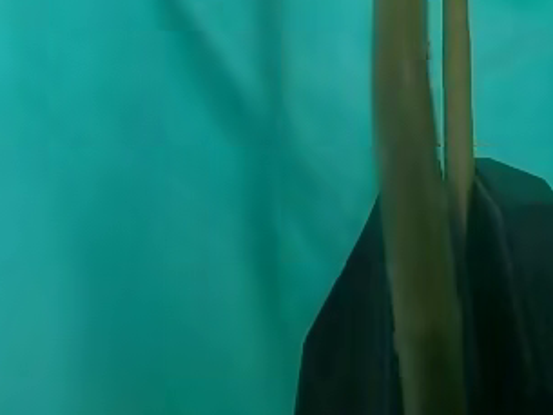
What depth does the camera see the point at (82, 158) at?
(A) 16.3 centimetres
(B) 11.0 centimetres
A

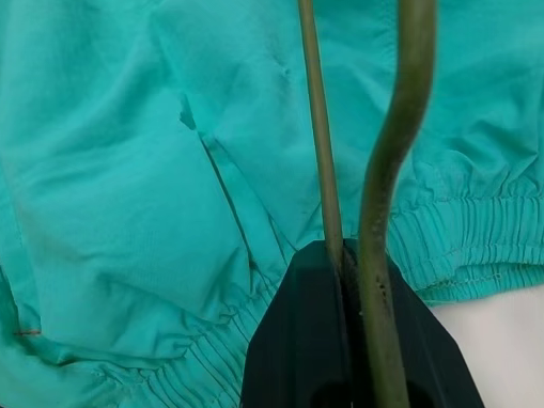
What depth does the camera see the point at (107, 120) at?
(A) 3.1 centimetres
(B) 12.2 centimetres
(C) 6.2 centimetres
B

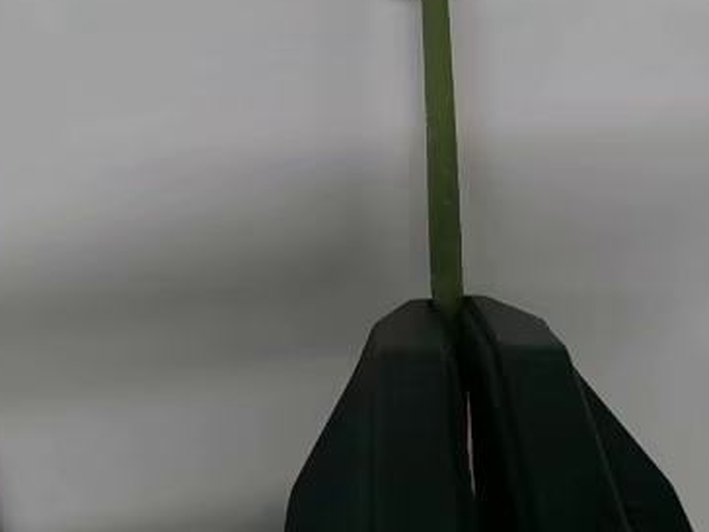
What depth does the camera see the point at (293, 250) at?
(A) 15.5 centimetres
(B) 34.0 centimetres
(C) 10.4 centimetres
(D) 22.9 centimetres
C

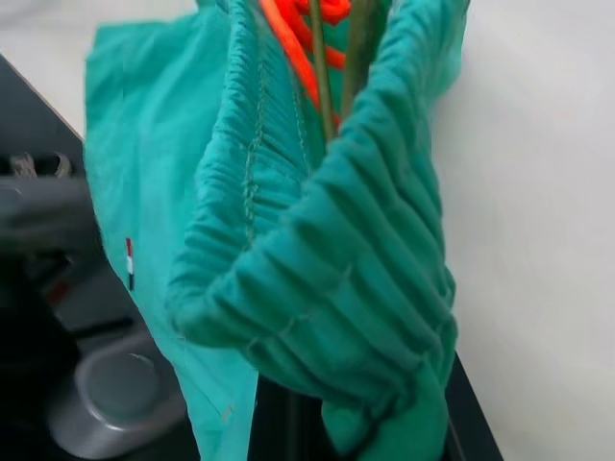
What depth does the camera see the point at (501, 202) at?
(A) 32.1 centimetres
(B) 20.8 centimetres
B

